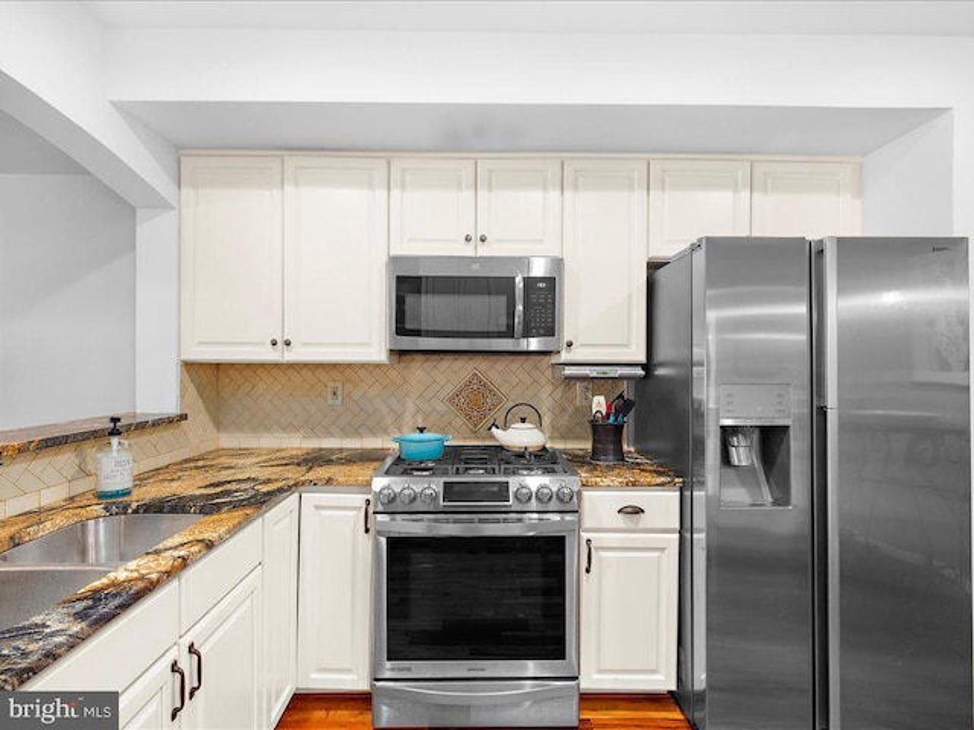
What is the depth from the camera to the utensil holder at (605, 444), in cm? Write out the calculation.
Edge pixels: (606, 420), (606, 463)
Real span across the line of sight ≈ 18.4 cm
Apparent span = 463 − 420 = 43 px
Focal length ≈ 580 px
Distance from the camera = focal length × real span ÷ apparent span = 580 × 18.4 ÷ 43 = 248.2 cm
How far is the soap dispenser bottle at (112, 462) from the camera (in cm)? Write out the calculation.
Edge pixels: (114, 416), (114, 499)
Real span across the line of sight ≈ 28.0 cm
Apparent span = 499 − 416 = 83 px
Distance from the camera = focal length × real span ÷ apparent span = 580 × 28.0 ÷ 83 = 195.7 cm
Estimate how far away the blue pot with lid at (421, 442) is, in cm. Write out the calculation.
Edge pixels: (392, 437), (448, 441)
Real span across the line of sight ≈ 23.6 cm
Apparent span = √((448 − 392)² + (441 − 437)²) = 56 px
Distance from the camera = focal length × real span ÷ apparent span = 580 × 23.6 ÷ 56 = 244.4 cm
